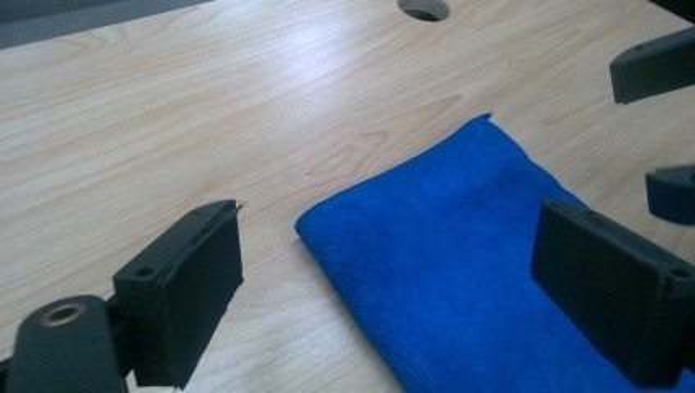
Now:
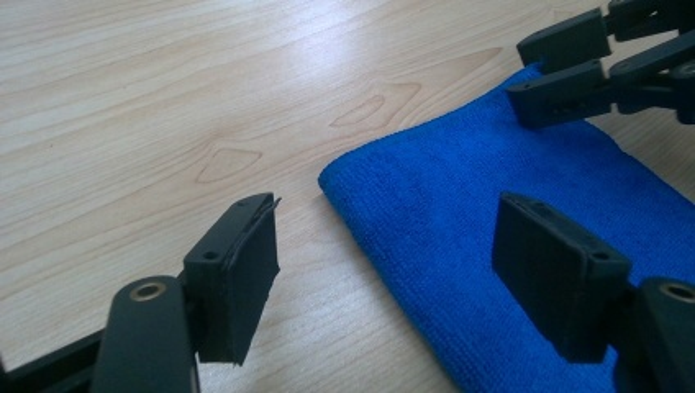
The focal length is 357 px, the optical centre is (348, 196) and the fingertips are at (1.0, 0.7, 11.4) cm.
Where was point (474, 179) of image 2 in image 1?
[432, 219]
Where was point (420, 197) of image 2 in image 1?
[383, 238]
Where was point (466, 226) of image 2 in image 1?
[424, 262]
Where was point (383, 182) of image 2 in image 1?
[349, 228]
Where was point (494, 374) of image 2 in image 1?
out of view
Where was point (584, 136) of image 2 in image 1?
[529, 175]
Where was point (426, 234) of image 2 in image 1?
[388, 272]
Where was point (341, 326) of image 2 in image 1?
[316, 354]
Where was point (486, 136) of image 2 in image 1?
[443, 179]
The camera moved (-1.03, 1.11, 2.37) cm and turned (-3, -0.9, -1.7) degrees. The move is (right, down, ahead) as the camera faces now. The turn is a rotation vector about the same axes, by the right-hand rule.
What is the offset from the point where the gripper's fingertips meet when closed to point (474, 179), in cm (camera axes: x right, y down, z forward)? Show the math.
In image 1: (432, 219)
Lens distortion: small
With the camera's turn undone = (432, 219) rotated by (3, 0.9, 1.7) degrees = (437, 203)
Parallax in x = 437 - 474 = -37 px
Pixels from centre = 437 - 348 = 89 px
Depth = (focal length * move right - pixels from centre * move ahead) / parallax = (357 * (-1.03) - 89 * 2.37) / (-37) = (-367.71 - 210.93) / (-37) = -578.64 / (-37) = 15.6 cm
Right of the camera = (x - centre x) * depth / focal length = (474 - 348) * 15.6 / 357 = 5.5 cm
Down from the camera = (y - centre y) * depth / focal length = (179 - 196) * 15.6 / 357 = -0.7 cm
Offset = (right, down, depth) - fingertips = (5.5, -0.7, 15.6) - (1.0, 0.7, 11.4) = (4.5, -1.4, 4.2) cm
Between the fingers? no
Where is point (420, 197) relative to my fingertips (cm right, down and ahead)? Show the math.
In image 1: (383, 238)
Lens distortion: small
With the camera's turn undone = (383, 238) rotated by (3, 0.9, 1.7) degrees = (388, 220)
Parallax in x = 388 - 420 = -32 px
Pixels from centre = 388 - 348 = 40 px
Depth = (focal length * move right - pixels from centre * move ahead) / parallax = (357 * (-1.03) - 40 * 2.37) / (-32) = (-367.71 - 94.8) / (-32) = -462.51 / (-32) = 14.5 cm
Right of the camera = (x - centre x) * depth / focal length = (420 - 348) * 14.5 / 357 = 2.9 cm
Down from the camera = (y - centre y) * depth / focal length = (197 - 196) * 14.5 / 357 = 0.0 cm
Offset = (right, down, depth) - fingertips = (2.9, 0.0, 14.5) - (1.0, 0.7, 11.4) = (1.9, -0.7, 3.1) cm
Between the fingers? no
